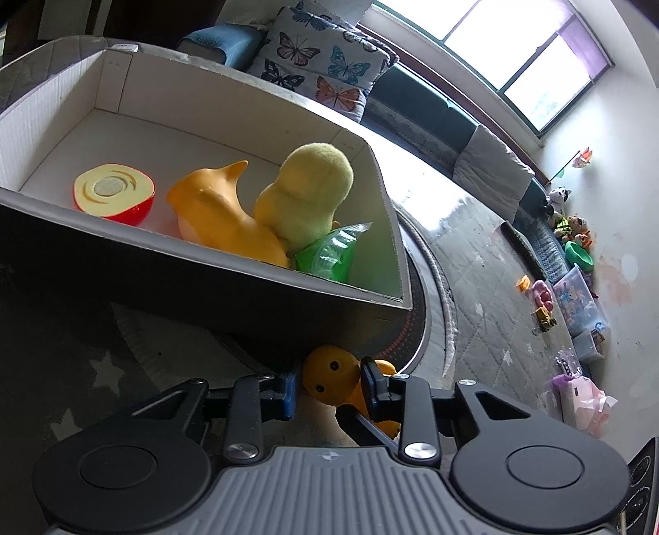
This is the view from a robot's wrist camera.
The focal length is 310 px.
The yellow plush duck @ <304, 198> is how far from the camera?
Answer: 17.5 cm
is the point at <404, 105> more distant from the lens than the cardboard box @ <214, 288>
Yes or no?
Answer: yes
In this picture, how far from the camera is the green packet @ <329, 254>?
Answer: 16.0 cm
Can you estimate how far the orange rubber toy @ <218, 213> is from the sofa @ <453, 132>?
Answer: 187.5 cm
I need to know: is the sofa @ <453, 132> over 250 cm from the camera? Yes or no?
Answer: no
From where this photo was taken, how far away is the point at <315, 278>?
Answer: 13.5 cm
